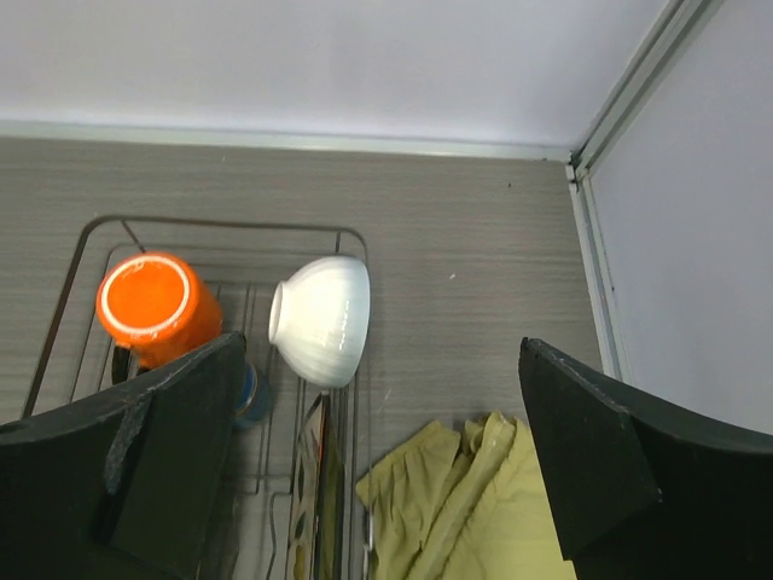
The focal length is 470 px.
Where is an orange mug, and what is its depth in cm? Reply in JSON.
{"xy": [160, 313], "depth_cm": 38.4}
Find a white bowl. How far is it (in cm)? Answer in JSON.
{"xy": [320, 307], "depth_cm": 38.0}
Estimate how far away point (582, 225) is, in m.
0.583
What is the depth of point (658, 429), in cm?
7.5
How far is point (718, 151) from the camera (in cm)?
42.1
